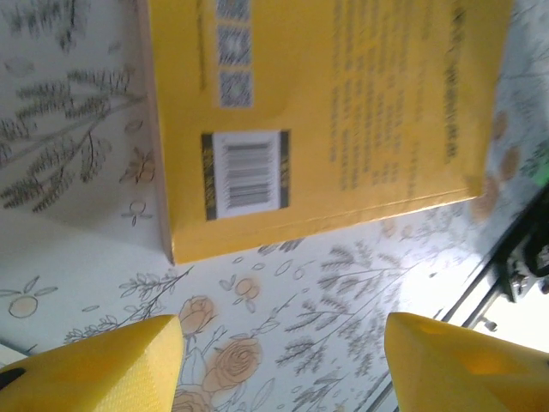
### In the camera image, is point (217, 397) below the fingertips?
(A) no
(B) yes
(B) yes

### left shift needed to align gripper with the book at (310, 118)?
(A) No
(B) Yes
(A) No

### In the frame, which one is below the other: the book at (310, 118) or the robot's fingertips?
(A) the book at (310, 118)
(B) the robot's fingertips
(B) the robot's fingertips

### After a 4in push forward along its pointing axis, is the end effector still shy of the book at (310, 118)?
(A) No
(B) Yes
(A) No

